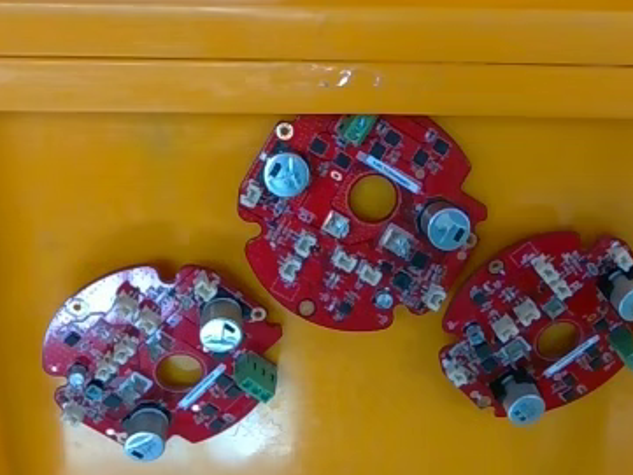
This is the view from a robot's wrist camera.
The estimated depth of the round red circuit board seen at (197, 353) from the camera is 28 cm.
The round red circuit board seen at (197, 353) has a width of 9 cm.
